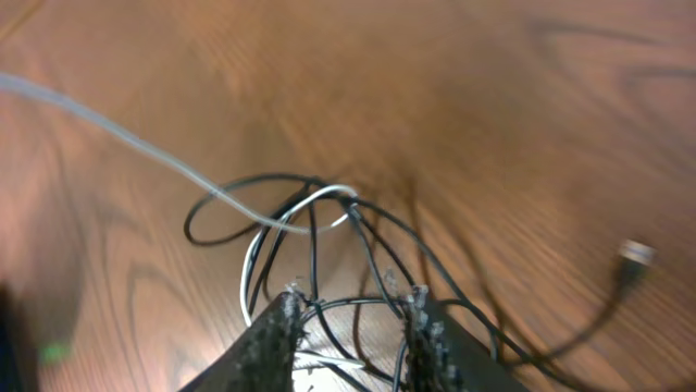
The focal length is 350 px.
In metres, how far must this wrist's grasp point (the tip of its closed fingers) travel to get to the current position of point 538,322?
0.226

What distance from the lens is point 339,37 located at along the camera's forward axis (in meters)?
0.401

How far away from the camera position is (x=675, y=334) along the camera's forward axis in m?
0.233

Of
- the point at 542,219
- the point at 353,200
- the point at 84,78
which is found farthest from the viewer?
the point at 84,78

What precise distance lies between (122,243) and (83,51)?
1.156 feet

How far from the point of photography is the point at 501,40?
13.37 inches

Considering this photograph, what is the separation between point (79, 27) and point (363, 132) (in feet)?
1.795

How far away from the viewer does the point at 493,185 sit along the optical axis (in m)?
0.299

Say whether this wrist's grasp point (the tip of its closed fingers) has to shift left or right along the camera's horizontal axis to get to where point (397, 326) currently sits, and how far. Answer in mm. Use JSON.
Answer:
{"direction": "right", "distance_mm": 43}

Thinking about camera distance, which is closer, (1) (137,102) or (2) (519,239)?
(2) (519,239)

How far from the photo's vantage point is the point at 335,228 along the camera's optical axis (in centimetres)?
33.0

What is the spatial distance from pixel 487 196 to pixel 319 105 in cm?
19.6

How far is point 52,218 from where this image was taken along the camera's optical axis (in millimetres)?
449

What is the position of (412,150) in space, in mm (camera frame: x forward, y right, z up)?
(331, 64, 41)

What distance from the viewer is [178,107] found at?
444 mm

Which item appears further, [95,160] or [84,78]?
[84,78]

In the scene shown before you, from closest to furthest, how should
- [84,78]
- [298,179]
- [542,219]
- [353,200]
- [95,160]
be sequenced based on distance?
[542,219] → [353,200] → [298,179] → [95,160] → [84,78]

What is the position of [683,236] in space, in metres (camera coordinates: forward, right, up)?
(0.249, 0.241, -0.030)

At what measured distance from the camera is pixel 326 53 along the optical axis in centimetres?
40.0

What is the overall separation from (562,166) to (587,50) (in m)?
0.114

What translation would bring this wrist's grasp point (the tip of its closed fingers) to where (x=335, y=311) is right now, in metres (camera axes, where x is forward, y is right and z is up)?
(0.211, -0.008, -0.067)

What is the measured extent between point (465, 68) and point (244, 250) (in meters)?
0.282

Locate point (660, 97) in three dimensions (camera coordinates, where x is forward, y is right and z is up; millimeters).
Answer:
(282, 255, 78)

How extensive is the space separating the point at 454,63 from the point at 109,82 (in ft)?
1.561

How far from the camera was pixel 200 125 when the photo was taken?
423mm

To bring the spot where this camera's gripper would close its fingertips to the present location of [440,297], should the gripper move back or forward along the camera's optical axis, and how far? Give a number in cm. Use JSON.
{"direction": "forward", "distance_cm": 18.9}

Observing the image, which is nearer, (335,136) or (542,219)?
(542,219)
